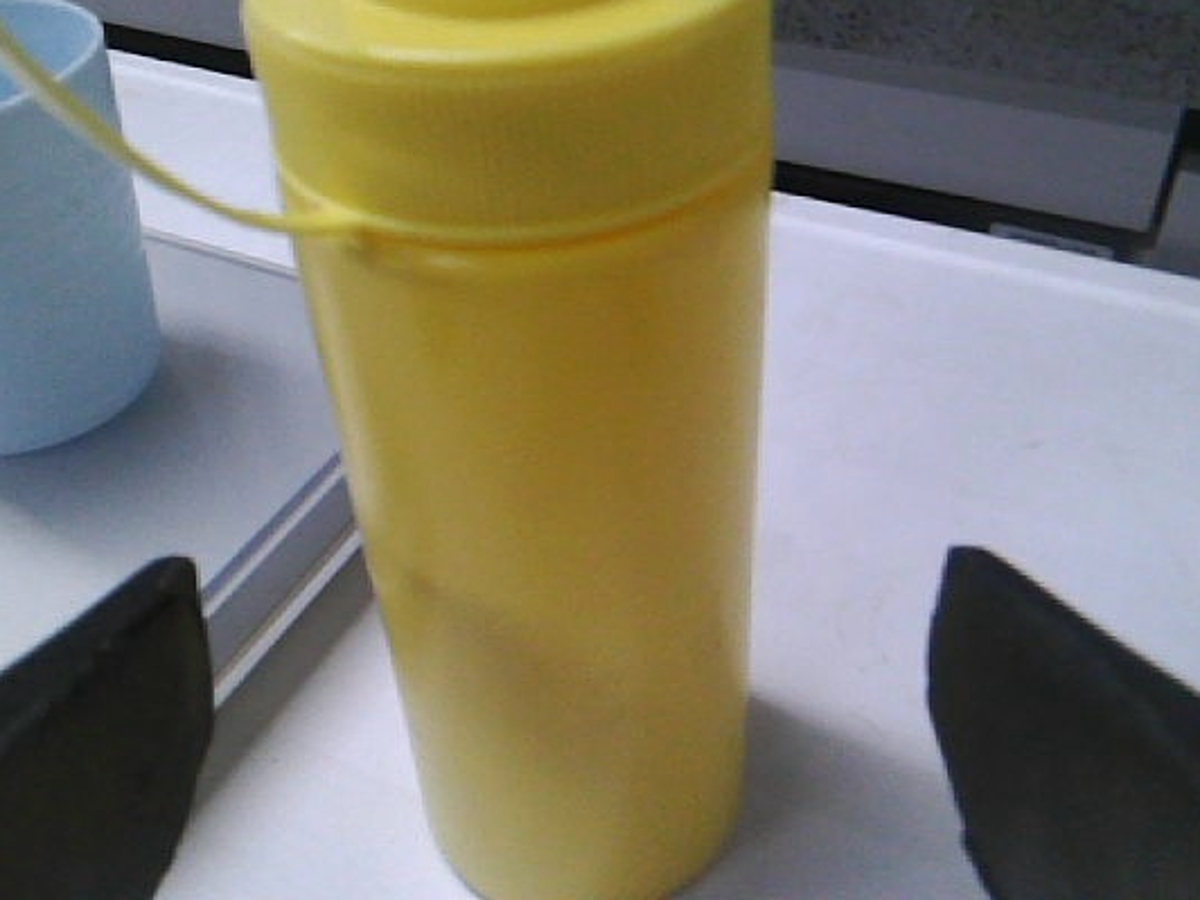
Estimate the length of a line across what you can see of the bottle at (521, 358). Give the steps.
Physical size ≈ 5.7 cm
Edge pixels: (325, 358), (759, 358)
Size in the image = 759 - 325 = 434 px
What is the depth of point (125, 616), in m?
0.097
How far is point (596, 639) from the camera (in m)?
0.152
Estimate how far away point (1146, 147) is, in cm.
34.8
